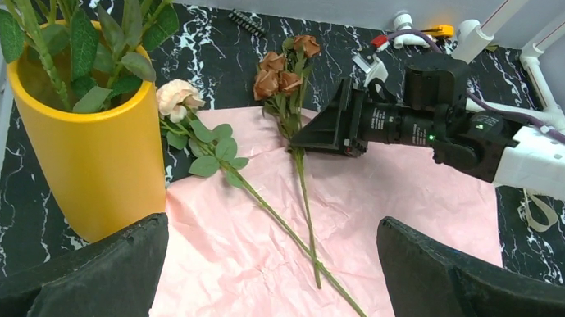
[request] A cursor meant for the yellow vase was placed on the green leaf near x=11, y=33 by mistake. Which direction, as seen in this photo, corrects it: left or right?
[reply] right
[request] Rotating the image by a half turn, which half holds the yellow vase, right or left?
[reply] right
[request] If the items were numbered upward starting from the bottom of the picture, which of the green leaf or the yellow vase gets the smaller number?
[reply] the yellow vase
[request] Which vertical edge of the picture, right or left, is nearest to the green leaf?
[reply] left
